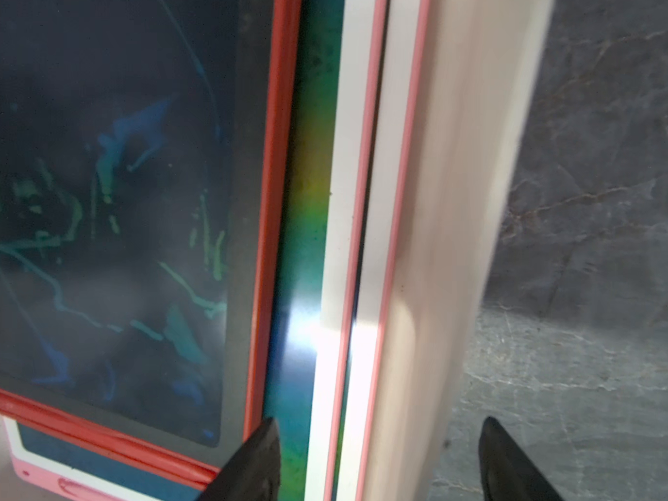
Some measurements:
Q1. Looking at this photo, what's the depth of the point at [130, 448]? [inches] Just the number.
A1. 6.0

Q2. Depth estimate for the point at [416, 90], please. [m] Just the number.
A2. 0.096

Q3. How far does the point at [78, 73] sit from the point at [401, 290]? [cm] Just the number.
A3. 12.2

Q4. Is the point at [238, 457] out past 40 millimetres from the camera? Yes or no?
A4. Yes

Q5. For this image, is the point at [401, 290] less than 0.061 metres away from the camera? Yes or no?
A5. No

